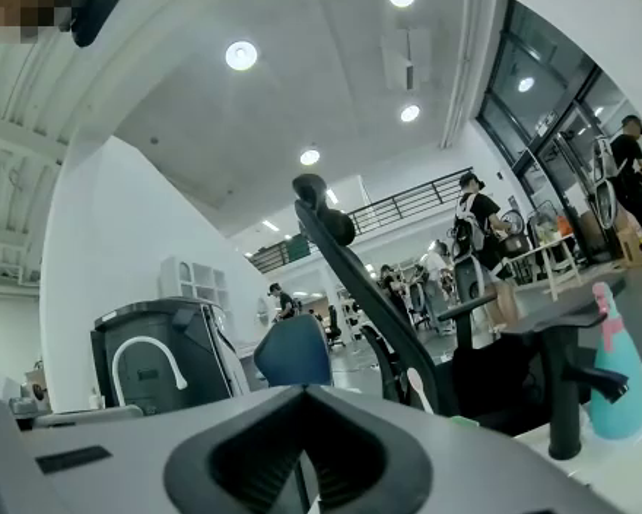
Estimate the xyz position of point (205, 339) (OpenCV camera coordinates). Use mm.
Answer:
(-598, 417, 998)

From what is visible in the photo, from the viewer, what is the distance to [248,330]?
3.23 m

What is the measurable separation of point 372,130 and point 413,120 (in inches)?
41.33

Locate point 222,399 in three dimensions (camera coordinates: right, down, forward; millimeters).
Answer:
(-489, 700, 899)

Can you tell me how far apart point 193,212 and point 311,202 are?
348.1 cm

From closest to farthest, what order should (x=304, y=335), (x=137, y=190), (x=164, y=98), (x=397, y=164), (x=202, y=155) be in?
1. (x=304, y=335)
2. (x=137, y=190)
3. (x=164, y=98)
4. (x=202, y=155)
5. (x=397, y=164)

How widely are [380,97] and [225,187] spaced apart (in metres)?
4.33

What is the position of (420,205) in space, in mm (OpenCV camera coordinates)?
(2434, -1293, 5158)

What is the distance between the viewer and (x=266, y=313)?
3.85 m

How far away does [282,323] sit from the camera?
114.7 cm

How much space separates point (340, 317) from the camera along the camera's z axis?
519.1cm

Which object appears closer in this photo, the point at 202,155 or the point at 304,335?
the point at 304,335

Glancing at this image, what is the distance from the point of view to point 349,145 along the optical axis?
5.33 m

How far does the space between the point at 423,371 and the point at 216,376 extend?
102.4 cm

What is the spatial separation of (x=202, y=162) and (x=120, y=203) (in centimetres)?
319.2

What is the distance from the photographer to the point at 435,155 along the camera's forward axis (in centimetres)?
532.1

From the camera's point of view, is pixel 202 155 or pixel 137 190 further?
pixel 202 155

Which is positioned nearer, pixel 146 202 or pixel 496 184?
pixel 146 202

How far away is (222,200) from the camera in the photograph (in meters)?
5.87

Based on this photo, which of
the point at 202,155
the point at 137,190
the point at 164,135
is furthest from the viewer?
the point at 202,155

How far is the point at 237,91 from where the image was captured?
11.431 feet

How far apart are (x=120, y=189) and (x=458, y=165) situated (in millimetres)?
6711

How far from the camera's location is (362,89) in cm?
402.1
